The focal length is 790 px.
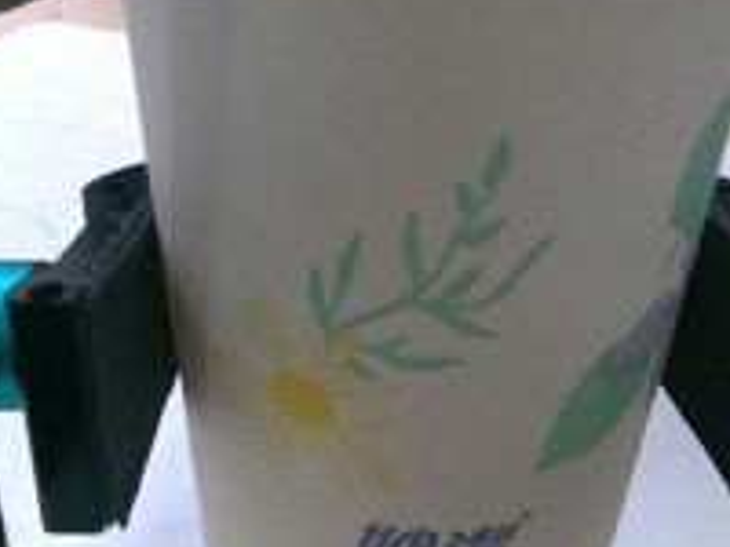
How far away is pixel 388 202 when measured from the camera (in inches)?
2.45

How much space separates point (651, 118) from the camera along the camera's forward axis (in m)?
0.063

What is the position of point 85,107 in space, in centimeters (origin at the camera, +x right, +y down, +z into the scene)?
(-14.5, -8.6, 40.0)

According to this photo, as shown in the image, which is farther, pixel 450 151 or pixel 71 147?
pixel 71 147

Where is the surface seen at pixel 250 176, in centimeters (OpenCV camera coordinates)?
(-1.0, -0.8, 6.6)

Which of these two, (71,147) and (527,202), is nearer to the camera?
(527,202)

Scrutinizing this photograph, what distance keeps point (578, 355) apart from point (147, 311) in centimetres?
4.4

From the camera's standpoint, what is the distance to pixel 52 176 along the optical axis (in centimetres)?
34.2

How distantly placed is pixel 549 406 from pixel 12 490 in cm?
18.2

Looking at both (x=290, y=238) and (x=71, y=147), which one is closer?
(x=290, y=238)

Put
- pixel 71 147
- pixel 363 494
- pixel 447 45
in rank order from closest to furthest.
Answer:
pixel 447 45 → pixel 363 494 → pixel 71 147

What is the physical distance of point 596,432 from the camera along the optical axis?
0.080 metres

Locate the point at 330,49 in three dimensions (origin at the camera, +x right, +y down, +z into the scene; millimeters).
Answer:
(-3, -16, 57)

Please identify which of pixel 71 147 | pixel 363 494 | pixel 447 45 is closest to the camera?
pixel 447 45

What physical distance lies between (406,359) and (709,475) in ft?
0.605

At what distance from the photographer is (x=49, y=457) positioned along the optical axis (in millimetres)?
76

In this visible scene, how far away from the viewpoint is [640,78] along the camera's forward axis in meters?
0.060

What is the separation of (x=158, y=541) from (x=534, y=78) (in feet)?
0.581

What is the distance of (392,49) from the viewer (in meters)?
0.056

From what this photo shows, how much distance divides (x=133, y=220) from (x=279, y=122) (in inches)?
1.16

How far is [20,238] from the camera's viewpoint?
0.997 feet

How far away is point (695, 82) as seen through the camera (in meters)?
0.064

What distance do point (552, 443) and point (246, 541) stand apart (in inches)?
1.39
